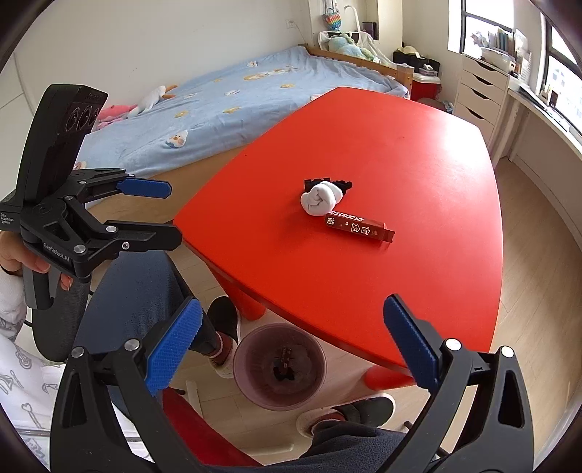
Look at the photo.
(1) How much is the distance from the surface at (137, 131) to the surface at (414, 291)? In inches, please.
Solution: roughly 51.8 inches
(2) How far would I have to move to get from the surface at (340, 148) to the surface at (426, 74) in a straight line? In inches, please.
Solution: roughly 74.0 inches
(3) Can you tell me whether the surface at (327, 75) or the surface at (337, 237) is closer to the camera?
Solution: the surface at (337, 237)
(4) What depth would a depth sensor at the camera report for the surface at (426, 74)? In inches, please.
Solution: roughly 51.2 inches
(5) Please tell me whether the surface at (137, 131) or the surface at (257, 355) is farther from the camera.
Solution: the surface at (137, 131)
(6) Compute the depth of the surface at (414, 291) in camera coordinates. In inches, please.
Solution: roughly 9.1 inches
